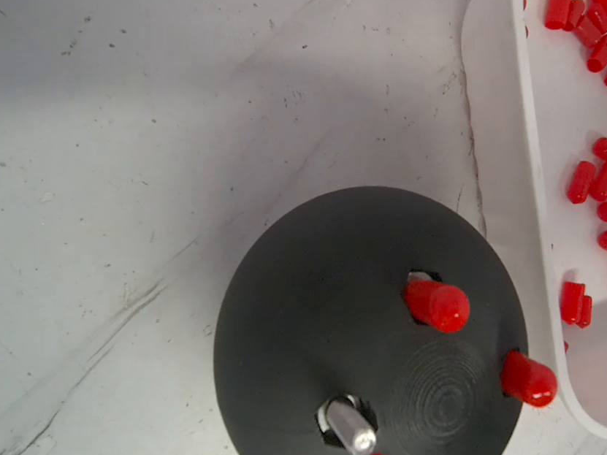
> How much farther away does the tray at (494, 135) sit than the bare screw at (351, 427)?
Approximately 0.103 meters.
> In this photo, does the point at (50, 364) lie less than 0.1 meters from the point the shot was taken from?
No.
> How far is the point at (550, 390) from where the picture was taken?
The point at (550, 390) sits about 0.134 meters away.
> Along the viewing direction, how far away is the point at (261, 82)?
Its depth is about 0.240 meters.
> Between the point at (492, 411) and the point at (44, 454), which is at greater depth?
Probably the point at (44, 454).
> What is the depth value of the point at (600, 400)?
Its depth is about 0.240 meters.
